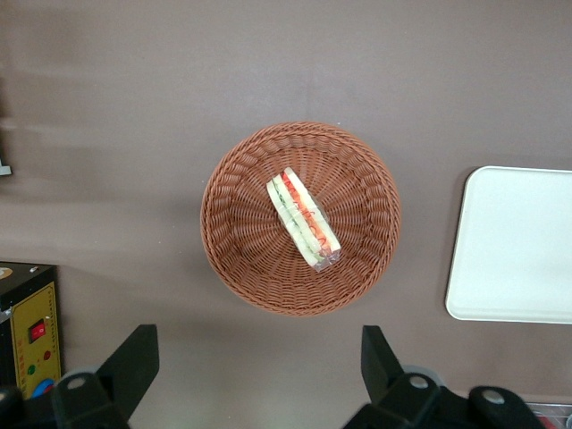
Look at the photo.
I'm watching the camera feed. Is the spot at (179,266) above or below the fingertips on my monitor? Above
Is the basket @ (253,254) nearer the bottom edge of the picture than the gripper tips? No
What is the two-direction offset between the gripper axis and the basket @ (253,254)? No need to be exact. Left by 4 cm and down by 7 cm
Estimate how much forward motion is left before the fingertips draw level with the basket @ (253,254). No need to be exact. 39 cm
